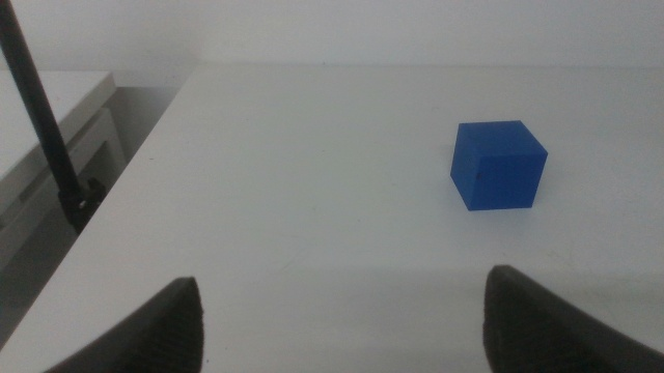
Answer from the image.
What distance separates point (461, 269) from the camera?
Estimated at 0.314 m.

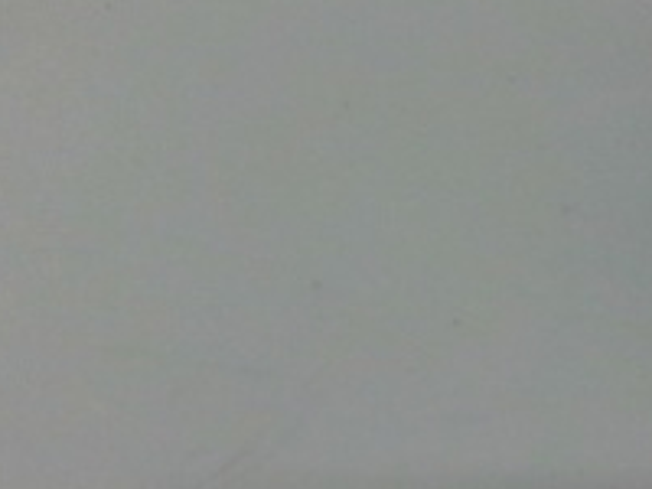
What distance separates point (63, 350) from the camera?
Estimated at 0.358 m.

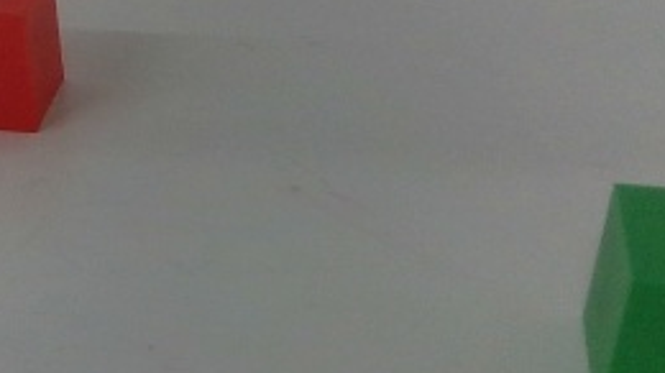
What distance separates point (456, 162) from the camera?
Estimated at 0.469 m.

